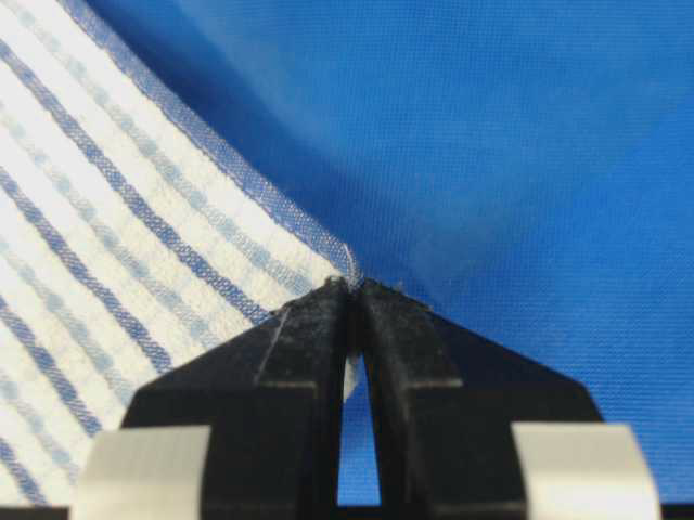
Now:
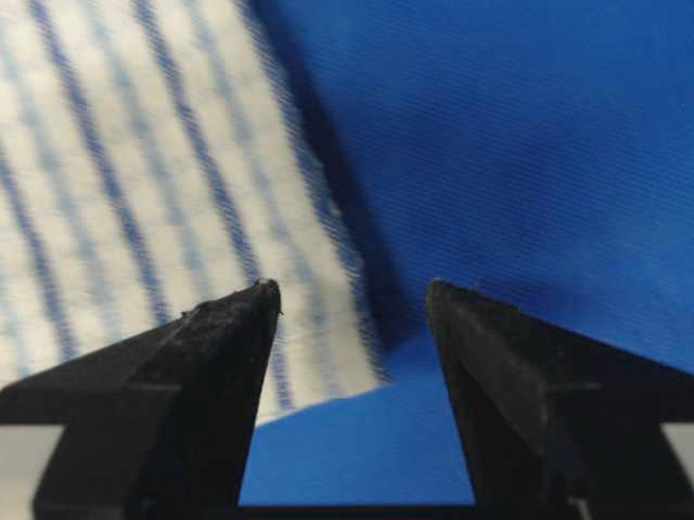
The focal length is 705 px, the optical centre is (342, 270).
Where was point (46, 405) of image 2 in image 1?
on the gripper
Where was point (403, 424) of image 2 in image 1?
out of view
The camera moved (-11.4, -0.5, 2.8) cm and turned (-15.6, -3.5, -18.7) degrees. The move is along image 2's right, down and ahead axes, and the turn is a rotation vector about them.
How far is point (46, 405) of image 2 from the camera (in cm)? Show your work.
In image 1: it moves with the camera, so can't triangulate
Depth ≈ 8.3 cm
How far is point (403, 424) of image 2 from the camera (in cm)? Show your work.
In image 1: out of view, so can't triangulate
Depth ≈ 18.9 cm
